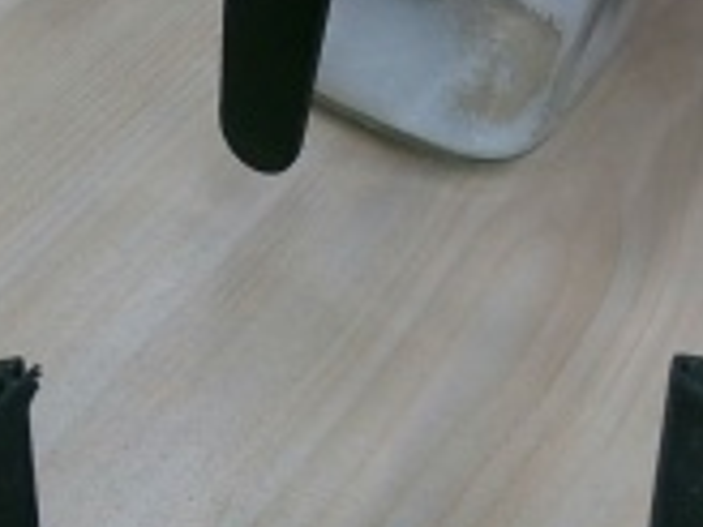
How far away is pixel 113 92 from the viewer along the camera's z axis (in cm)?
19.9

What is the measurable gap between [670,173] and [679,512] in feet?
0.383

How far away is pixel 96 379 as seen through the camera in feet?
0.505

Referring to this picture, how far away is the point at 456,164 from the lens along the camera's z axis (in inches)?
7.72

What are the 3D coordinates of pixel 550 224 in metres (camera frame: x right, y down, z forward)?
(0.038, -0.007, 0.187)

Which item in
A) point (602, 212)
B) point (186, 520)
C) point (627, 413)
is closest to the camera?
point (186, 520)

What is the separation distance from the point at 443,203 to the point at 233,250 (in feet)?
0.142

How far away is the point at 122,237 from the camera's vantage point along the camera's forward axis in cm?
17.4

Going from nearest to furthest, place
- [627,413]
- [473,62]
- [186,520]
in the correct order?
1. [186,520]
2. [627,413]
3. [473,62]

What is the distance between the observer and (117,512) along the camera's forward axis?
139 mm

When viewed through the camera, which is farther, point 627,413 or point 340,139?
point 340,139

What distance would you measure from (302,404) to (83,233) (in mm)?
55

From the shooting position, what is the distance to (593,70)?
0.713ft

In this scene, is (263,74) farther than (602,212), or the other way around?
(602,212)

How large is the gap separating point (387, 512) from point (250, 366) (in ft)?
0.114

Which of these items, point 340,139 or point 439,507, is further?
point 340,139

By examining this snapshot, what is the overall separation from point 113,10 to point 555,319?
122mm

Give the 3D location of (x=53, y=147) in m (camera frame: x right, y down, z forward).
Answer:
(-0.061, -0.023, 0.187)

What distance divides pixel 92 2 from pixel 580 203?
119 millimetres

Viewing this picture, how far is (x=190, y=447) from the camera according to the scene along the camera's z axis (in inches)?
5.82

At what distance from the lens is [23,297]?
16.3 centimetres

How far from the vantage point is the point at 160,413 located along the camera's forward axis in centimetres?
15.1

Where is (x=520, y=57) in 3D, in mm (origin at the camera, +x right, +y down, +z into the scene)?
(38, -46, 219)
